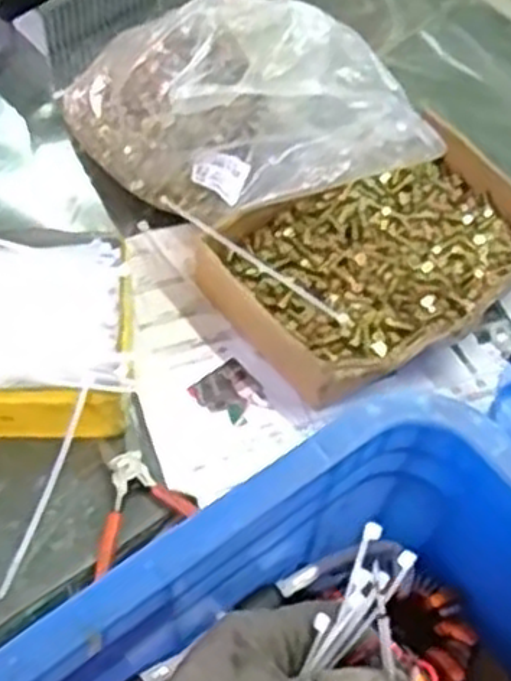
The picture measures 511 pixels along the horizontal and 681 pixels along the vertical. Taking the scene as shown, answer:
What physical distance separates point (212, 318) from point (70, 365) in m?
0.134

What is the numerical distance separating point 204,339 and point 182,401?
5.6 centimetres

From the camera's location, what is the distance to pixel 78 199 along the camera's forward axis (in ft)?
2.387

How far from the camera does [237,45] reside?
56.5 cm

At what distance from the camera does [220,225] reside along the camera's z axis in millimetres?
660

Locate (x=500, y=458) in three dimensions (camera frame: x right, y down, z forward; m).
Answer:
(0.106, 0.052, 0.410)

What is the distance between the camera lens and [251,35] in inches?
22.30

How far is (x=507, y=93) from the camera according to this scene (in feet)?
2.636

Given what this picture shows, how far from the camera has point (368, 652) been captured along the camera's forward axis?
0.374m

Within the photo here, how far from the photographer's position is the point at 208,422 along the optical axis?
0.613 m

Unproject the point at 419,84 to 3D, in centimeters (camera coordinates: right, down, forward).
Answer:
(13.0, -20.5, 79.0)

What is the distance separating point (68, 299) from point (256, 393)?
0.142 m

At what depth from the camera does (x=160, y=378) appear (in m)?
0.630

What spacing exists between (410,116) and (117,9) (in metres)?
0.335

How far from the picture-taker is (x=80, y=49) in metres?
0.822

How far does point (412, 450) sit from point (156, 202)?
1.110 feet

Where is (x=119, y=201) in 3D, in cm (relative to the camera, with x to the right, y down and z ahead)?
(-11.0, -10.9, 73.6)
